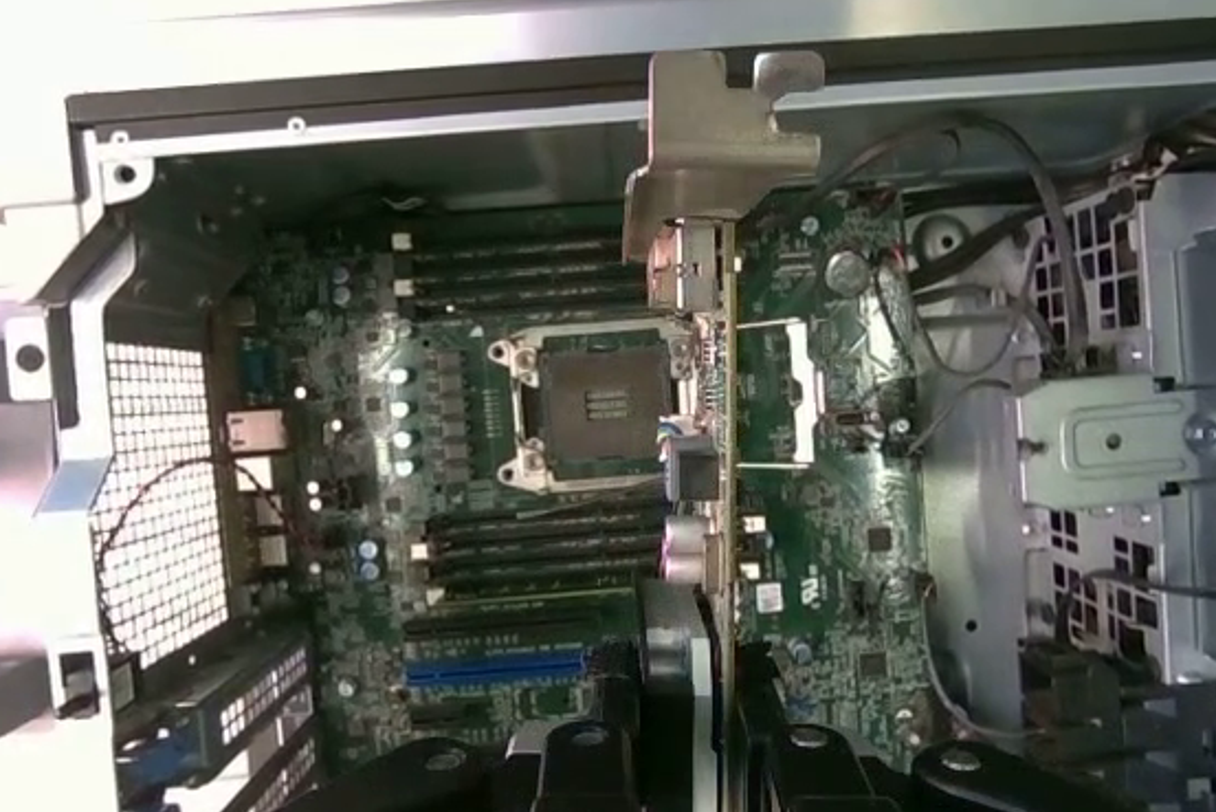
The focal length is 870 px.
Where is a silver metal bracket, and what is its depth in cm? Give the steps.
Location: (1107, 441)
Edges: (1123, 374), (1134, 503)
Size in pixels = √((1134 − 1123)² + (503 − 374)²) = 129 px
True size ≈ 4.9 cm
Depth = focal length × true size ÷ size in pixels = 870 × 4.9 ÷ 129 = 33.0 cm
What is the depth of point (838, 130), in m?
0.282
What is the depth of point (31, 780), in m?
0.415
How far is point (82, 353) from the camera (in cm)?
25.8
